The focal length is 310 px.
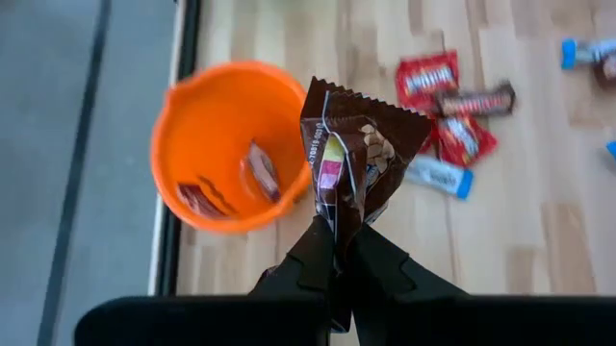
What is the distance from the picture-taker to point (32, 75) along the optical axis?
166.1cm

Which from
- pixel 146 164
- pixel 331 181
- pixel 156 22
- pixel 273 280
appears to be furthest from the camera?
pixel 156 22

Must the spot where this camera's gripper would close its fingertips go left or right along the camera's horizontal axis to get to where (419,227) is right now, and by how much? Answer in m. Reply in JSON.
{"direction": "right", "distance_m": 0.121}

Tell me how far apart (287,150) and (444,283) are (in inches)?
13.76

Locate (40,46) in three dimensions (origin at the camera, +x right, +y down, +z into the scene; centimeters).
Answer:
(-147.8, -71.0, 169.0)

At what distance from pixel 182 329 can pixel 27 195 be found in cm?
202.9

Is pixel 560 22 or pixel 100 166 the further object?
pixel 100 166

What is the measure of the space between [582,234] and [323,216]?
39.2 centimetres

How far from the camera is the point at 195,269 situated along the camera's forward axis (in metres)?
0.41

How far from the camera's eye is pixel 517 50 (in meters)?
0.40

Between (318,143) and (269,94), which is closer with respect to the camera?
(318,143)

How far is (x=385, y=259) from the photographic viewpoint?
7.3 centimetres

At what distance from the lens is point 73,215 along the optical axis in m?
1.45

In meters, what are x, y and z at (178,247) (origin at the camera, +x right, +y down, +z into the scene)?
(-0.180, 0.098, 0.424)

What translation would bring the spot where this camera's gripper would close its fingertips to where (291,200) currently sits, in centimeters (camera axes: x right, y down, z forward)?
(-2.7, 0.2, 15.7)

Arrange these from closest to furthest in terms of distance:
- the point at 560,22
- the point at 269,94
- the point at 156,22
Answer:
the point at 269,94 → the point at 560,22 → the point at 156,22

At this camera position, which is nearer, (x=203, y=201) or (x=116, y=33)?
(x=203, y=201)

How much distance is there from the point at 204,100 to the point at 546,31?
17.00 inches

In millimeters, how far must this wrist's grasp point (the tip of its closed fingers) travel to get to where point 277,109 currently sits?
261

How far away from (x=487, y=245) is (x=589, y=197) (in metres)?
0.12

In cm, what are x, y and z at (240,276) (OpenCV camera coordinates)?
(-9.1, 13.0, 40.3)

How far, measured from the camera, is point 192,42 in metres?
0.48

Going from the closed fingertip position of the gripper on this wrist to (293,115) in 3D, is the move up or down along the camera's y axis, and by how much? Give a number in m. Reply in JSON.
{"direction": "up", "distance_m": 0.085}

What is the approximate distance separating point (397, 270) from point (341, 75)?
39.9cm

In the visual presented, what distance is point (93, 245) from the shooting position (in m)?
1.40

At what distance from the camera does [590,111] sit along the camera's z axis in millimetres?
366

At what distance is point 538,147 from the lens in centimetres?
36.9
